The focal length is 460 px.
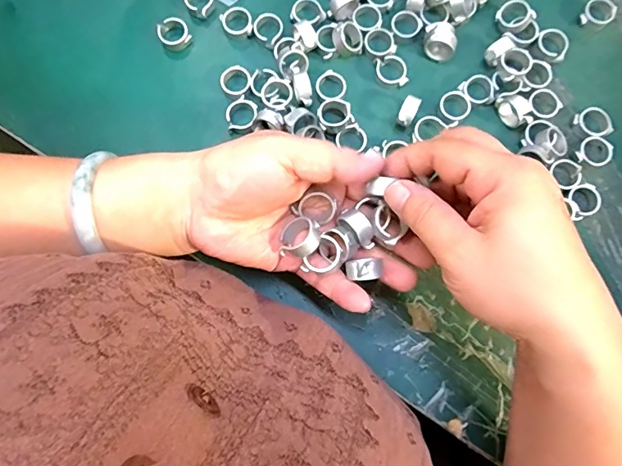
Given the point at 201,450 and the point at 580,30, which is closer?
the point at 201,450

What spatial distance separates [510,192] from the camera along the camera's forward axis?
0.193m

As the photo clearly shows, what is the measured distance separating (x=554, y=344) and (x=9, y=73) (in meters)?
0.375

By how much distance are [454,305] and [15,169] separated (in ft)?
0.883

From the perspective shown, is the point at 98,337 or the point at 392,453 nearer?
the point at 98,337

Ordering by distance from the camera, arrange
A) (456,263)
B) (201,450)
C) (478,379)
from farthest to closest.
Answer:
(478,379) → (456,263) → (201,450)

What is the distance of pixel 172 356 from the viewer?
179 millimetres

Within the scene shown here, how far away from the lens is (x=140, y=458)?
148mm

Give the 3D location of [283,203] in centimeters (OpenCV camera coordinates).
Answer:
(-1.4, -1.5, 23.7)

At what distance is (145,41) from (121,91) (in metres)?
0.041

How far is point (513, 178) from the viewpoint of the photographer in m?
0.194

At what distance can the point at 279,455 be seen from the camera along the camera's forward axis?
170mm

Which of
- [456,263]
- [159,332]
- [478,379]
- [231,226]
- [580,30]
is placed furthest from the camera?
[580,30]

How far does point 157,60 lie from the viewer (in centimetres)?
32.7

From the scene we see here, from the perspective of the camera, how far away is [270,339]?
0.234m

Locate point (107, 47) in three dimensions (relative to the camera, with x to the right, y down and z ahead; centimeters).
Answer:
(-14.8, -13.5, 32.9)

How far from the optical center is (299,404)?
19.5 centimetres

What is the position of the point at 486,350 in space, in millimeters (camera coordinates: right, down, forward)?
(110, 74, 290)

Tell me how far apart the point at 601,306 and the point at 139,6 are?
0.345 meters

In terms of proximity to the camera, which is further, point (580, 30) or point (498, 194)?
point (580, 30)

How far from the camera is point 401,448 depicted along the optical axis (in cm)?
20.5

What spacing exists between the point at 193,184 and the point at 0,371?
0.120 meters

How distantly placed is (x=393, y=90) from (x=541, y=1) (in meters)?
0.131
